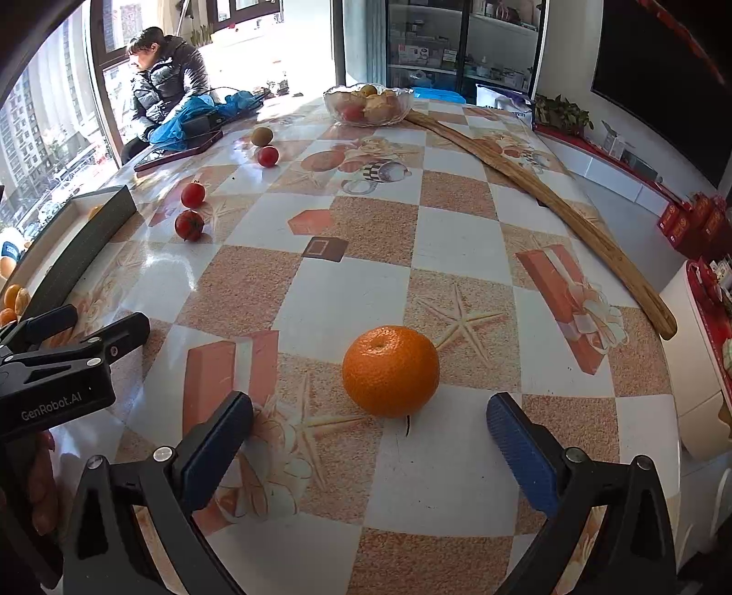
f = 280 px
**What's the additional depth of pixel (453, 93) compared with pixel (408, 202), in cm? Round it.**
95 cm.

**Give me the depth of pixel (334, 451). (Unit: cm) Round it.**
Pixel (334, 451) sits about 10 cm away.

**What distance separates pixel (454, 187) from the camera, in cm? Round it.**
Maybe 22 cm.

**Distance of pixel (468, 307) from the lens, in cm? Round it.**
Somewhere near 14 cm.

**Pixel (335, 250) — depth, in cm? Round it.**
About 17 cm from the camera.

